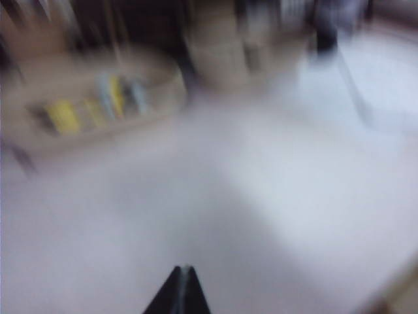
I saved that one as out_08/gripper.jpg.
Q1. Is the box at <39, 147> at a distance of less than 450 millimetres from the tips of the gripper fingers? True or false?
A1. True

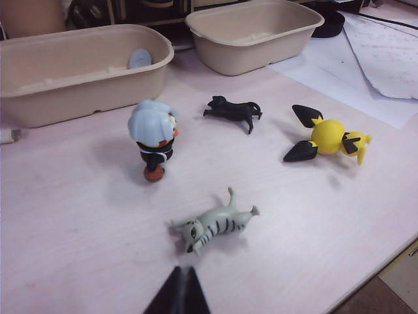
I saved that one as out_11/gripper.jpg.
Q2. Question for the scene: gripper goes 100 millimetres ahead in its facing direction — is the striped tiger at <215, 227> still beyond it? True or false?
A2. False

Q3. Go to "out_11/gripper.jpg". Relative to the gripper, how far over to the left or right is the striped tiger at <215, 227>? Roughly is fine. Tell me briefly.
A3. For the striped tiger at <215, 227>: 9 millimetres right.

